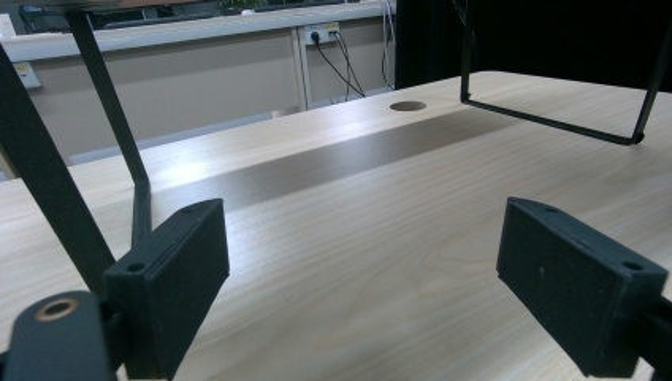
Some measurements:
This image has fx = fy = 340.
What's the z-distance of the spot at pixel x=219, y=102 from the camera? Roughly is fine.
Approximately 1.24 metres.

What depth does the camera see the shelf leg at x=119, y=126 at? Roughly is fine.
Approximately 0.34 metres.

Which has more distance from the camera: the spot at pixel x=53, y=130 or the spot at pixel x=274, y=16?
The spot at pixel x=274, y=16.

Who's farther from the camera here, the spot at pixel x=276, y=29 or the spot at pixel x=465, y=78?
The spot at pixel x=276, y=29.

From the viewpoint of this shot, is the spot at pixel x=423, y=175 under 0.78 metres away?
Yep.

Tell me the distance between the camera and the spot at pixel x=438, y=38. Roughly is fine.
Approximately 1.20 metres.

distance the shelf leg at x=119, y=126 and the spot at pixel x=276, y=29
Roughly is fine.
Approximately 1.03 metres.

